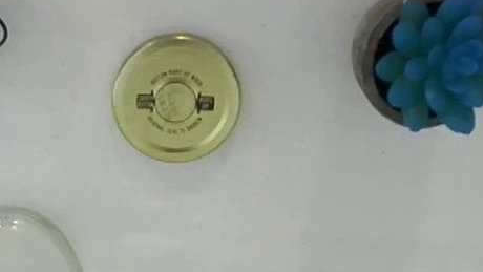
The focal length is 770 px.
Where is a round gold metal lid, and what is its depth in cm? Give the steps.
Pixel: (176, 86)
Endpoints: (113, 98), (239, 98)
Apparent span = 239 - 113 = 126 px
True span ≈ 6.6 cm
Distance from the camera = focal length × true span / apparent span = 770 × 6.6 / 126 = 40.3 cm
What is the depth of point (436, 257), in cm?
44.8
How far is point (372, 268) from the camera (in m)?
0.451
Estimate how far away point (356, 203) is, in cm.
43.4
